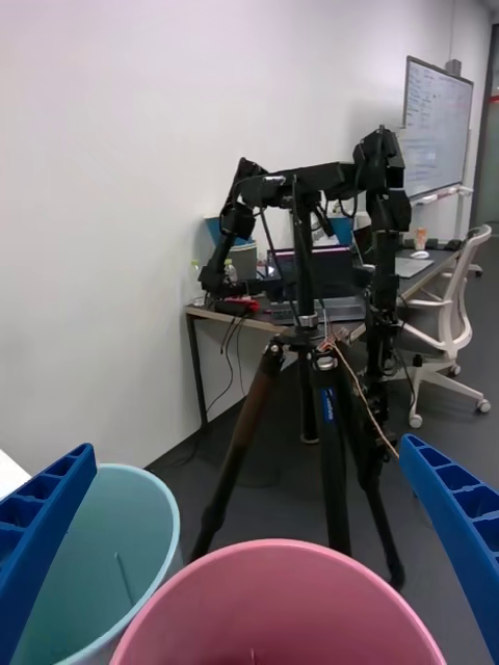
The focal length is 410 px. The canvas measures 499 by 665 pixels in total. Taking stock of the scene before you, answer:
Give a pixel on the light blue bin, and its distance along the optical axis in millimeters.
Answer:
(115, 562), 357 millimeters

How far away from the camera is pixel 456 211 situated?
4346 millimetres

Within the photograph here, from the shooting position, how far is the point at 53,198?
4.363ft

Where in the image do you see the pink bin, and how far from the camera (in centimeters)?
(277,608), 27.1 centimeters

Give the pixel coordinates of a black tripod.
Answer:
[312,416]

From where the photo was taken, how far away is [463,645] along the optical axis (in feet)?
3.616

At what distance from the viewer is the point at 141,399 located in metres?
1.787

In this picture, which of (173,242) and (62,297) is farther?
(173,242)

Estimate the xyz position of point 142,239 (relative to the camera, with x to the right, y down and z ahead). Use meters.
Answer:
(-0.406, -0.384, 1.626)

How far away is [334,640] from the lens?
0.258 m

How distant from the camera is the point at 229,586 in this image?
26.1cm

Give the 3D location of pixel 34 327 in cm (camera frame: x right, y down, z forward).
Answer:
(-70.6, -2.7, 136.5)

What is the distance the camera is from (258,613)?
0.273 m

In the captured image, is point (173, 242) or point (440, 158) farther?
point (440, 158)

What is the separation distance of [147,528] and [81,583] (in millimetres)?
83

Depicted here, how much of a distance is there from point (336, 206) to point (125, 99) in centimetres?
152.1

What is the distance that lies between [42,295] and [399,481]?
155.8 cm

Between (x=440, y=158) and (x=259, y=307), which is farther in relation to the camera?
(x=440, y=158)

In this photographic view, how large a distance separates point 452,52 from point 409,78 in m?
1.980

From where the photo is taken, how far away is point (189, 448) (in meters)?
2.010
